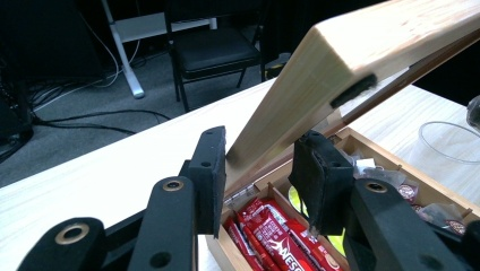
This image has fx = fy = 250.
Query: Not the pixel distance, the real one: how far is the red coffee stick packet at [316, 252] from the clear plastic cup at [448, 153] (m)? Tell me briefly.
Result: About 0.237 m apart.
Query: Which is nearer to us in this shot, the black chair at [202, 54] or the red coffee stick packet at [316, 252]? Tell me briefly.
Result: I'd say the red coffee stick packet.
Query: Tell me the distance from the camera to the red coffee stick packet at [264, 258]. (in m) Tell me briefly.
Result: It's 0.216 m away.
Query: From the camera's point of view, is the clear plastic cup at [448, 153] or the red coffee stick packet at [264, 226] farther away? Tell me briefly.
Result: The clear plastic cup is further.
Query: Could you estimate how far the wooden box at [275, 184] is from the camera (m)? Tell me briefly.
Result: The depth is 0.272 m.
